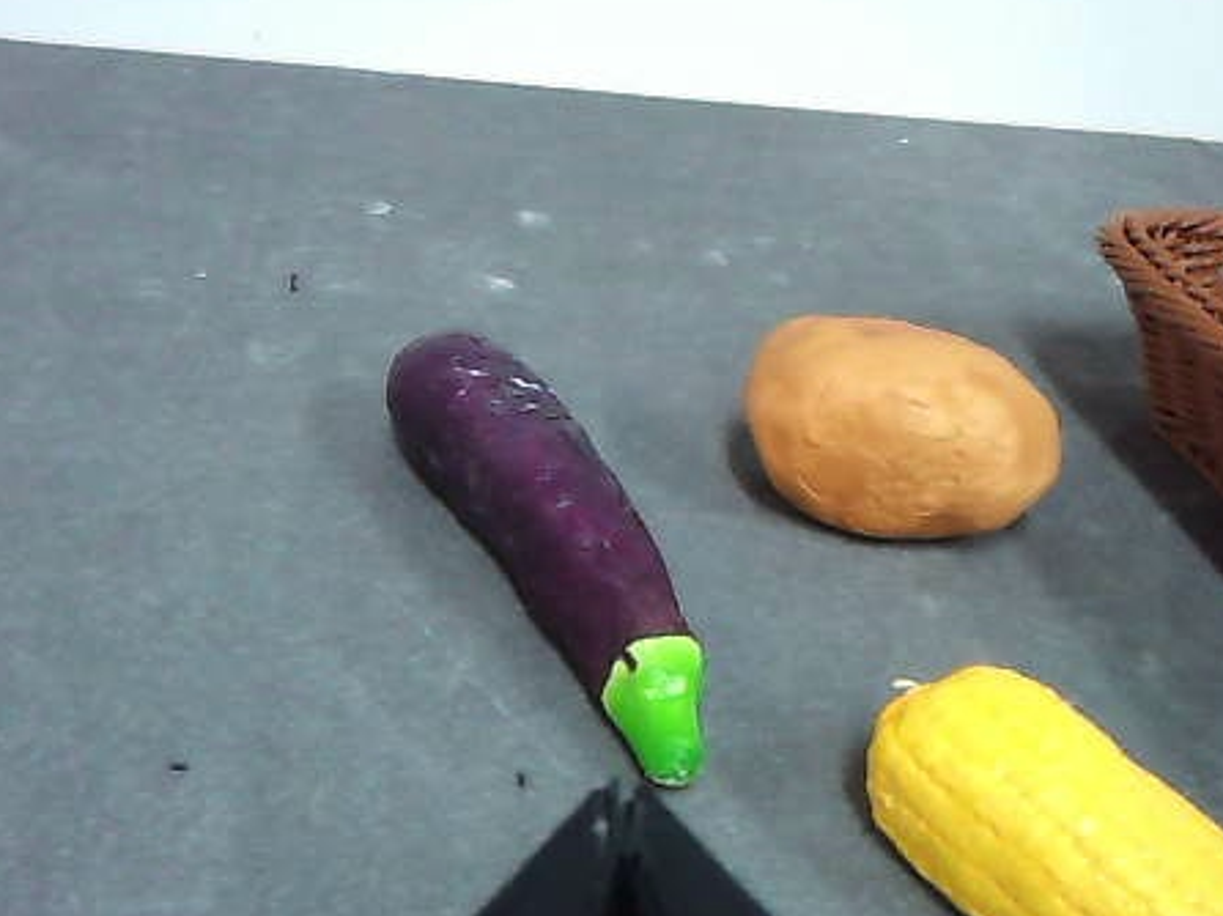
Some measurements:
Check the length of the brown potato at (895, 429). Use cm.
Around 8.7 cm
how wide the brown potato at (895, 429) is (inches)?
Around 2.4 in
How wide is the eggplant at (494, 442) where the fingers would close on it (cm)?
Around 3.6 cm
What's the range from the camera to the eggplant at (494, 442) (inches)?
Around 12.6 in
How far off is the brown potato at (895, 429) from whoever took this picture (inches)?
Around 13.3 in
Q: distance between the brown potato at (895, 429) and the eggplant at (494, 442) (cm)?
Around 10.9 cm
